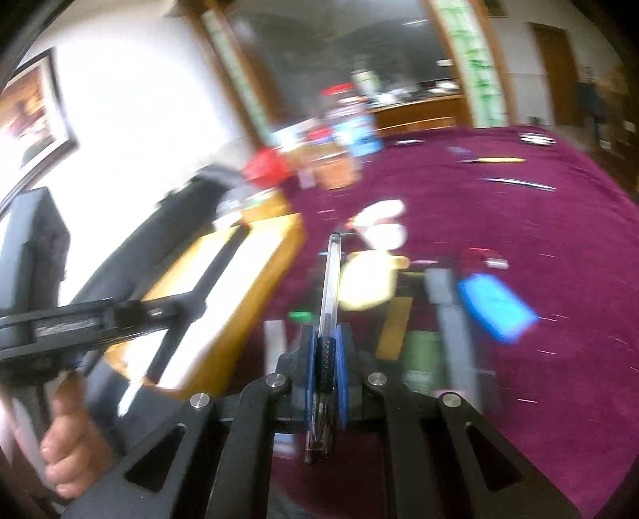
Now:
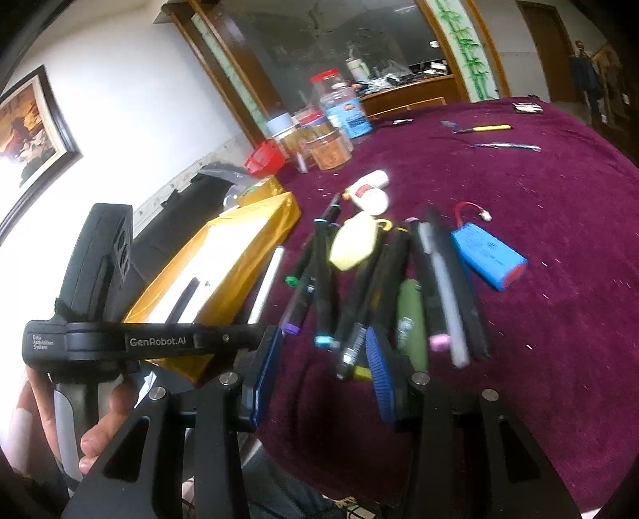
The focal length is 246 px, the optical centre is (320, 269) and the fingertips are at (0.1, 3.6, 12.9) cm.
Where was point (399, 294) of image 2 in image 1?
[414, 342]
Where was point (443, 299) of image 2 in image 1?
[456, 352]
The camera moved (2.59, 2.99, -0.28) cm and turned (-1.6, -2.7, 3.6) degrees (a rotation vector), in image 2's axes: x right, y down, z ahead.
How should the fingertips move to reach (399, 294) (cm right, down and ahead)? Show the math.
In image 1: (414, 342)
Lens distortion: too large to triangulate
Depth ≈ 18.0 cm
Right of the camera ≈ 6.0 cm
Down from the camera ≈ 1.9 cm
From the fingertips = (right, down, depth) - fingertips = (6.0, 1.9, 18.0) - (0.1, 3.6, 12.9) = (5.9, -1.7, 5.1) cm
If I closed now, would that point be between the fingertips? no
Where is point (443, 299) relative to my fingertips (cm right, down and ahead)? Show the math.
In image 1: (456, 352)
Lens distortion: too large to triangulate
Depth ≈ 15.4 cm
Right of the camera ≈ 8.5 cm
Down from the camera ≈ 2.1 cm
From the fingertips = (right, down, depth) - fingertips = (8.5, 2.1, 15.4) - (0.1, 3.6, 12.9) = (8.4, -1.5, 2.5) cm
If I closed now, would that point be between the fingertips? no
